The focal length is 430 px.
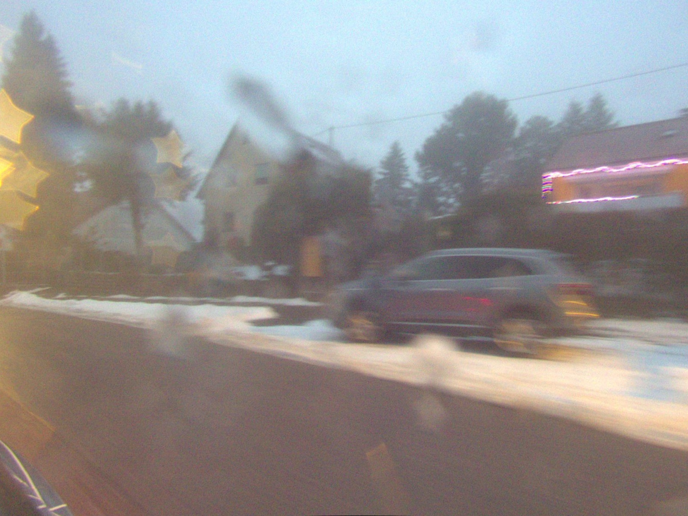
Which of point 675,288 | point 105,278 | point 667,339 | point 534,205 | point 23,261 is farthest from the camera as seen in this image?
point 23,261

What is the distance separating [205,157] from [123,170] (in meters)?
20.7

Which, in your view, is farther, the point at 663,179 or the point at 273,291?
the point at 663,179

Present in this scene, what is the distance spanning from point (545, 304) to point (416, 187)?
3802cm

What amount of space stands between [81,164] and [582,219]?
24756mm

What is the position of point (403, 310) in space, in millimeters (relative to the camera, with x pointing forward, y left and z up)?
(7063, -984, -848)

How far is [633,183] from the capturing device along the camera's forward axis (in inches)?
843

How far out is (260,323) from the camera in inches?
392

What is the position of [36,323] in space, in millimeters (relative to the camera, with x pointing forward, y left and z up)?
(11659, 8064, -1672)

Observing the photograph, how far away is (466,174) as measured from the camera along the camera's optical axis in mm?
38402

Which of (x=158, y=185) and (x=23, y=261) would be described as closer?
(x=158, y=185)

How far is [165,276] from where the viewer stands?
1721cm

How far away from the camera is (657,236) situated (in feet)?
27.5

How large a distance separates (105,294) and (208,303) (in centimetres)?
738

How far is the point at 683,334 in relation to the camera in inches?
305

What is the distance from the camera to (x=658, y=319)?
839 centimetres

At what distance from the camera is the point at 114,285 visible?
733 inches

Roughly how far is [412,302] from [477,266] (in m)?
1.18

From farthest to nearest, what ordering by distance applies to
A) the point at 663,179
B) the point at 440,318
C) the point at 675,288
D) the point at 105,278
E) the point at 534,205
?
the point at 663,179 → the point at 105,278 → the point at 534,205 → the point at 675,288 → the point at 440,318

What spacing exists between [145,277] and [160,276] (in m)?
0.67

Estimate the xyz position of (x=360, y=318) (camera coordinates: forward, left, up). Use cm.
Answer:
(736, -30, -101)

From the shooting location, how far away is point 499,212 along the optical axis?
1253cm

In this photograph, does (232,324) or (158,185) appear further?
(158,185)
